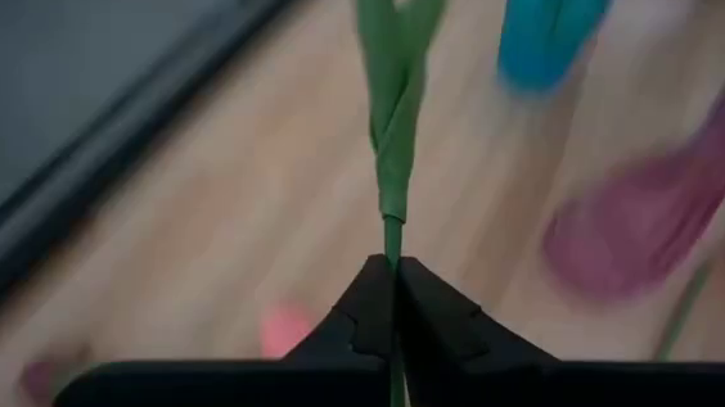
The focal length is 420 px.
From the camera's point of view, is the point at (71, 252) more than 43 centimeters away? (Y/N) N
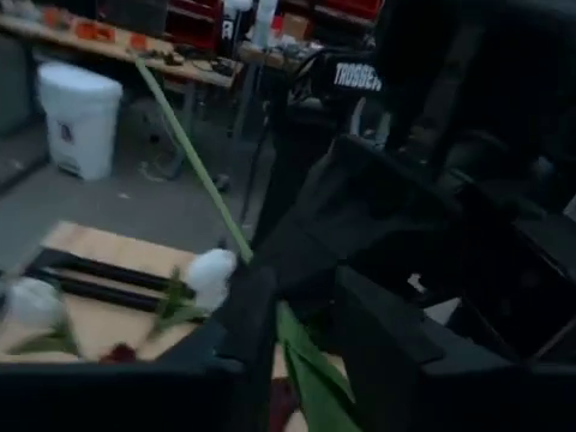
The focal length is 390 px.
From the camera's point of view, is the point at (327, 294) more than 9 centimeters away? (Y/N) Y
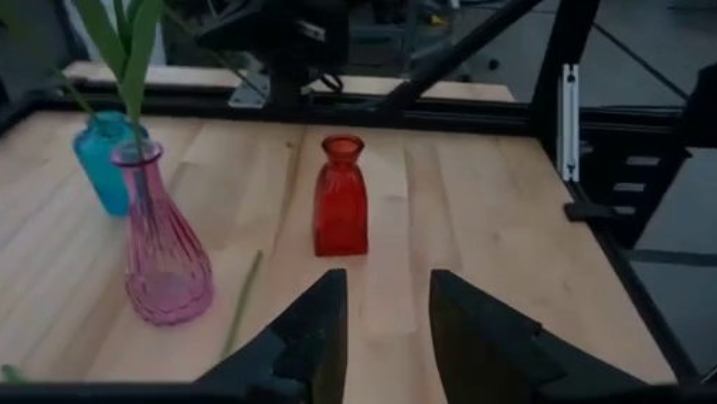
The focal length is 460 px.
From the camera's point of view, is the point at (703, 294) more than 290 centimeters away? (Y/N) N
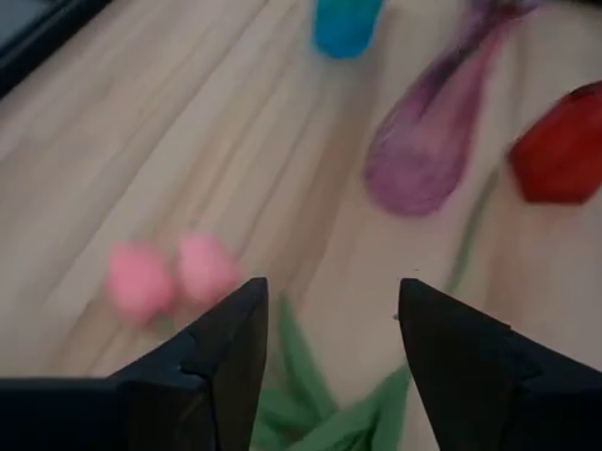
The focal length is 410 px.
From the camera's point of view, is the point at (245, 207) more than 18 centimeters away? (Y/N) Y
